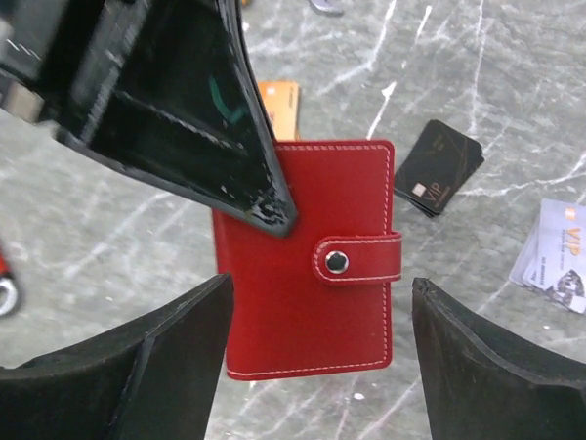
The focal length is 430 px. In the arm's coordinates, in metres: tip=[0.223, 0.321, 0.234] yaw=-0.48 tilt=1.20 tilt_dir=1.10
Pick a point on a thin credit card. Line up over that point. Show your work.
Thin credit card: at (444, 160)
Where the gripper would land: (327, 306)
Error right in the image ≈ 0.101 m
Error up in the image ≈ 0.168 m
Image right, in the arm's axes = (cos(yaw), sin(yaw)) = (cos(-0.48), sin(-0.48)) = (0.887, -0.462)
Image up, in the arm's axes = (-sin(yaw), cos(yaw)) = (0.462, 0.887)
Move = error right * image right + error up * image up = 0.101 * (0.887, -0.462) + 0.168 * (0.462, 0.887) = (0.167, 0.102) m
New position = tip + move = (0.223, 0.321) + (0.167, 0.102) = (0.390, 0.423) m
Distance to move = sqrt(0.167^2 + 0.102^2) = 0.196 m
Lined up before moving (within 0.02 m)? 0.196 >= 0.02, so no
